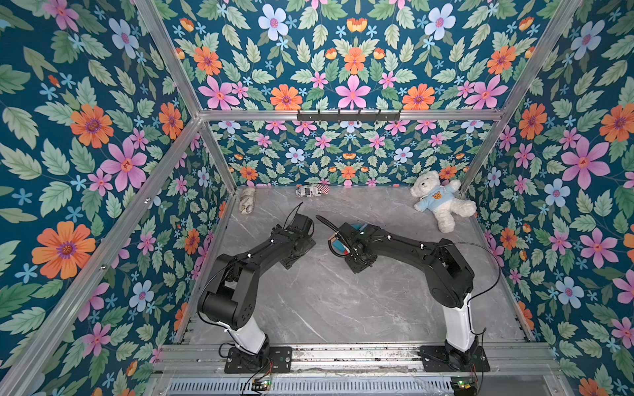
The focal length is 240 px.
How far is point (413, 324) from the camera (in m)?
0.823
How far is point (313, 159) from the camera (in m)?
1.134
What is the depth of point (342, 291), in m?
0.894
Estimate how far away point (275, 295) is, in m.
0.892
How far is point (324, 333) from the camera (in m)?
0.807
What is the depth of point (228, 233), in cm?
106.1
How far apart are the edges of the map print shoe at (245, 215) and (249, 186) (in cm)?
16.2
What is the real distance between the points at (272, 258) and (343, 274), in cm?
41.9
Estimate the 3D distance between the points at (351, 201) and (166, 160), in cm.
74.4
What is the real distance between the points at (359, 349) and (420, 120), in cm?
88.7
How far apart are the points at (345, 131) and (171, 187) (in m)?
0.689
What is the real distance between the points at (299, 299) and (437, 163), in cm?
87.0
